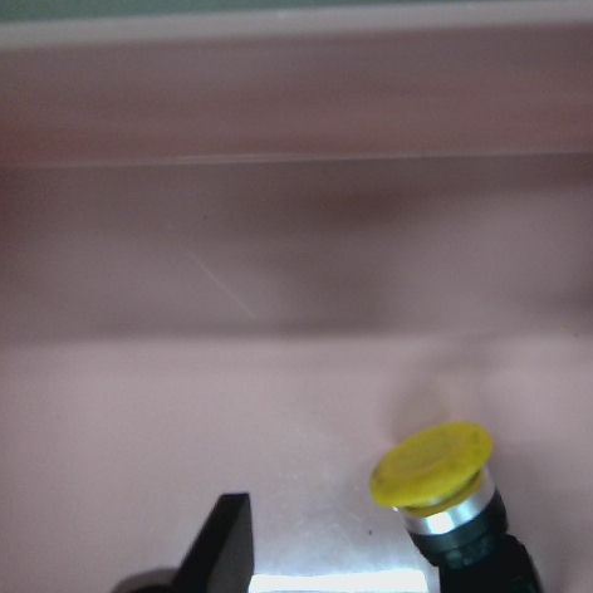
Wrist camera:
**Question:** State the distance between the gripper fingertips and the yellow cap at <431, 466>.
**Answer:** 1.0 centimeters.

